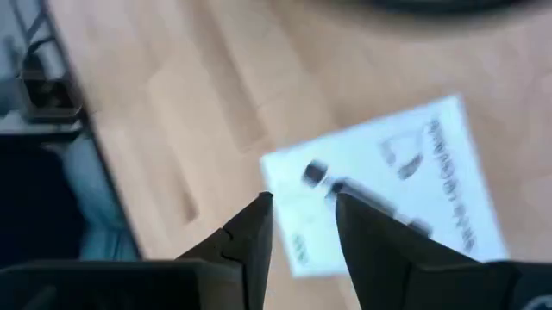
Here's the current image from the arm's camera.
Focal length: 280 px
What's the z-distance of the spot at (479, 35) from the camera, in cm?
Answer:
13.8cm.
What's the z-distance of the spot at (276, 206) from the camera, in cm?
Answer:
20.1cm.
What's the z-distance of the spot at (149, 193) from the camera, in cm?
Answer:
26.5cm.
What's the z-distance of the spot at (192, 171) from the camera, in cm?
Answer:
23.7cm.
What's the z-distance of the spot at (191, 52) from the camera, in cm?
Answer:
22.5cm.
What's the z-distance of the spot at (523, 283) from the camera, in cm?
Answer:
3.5cm.
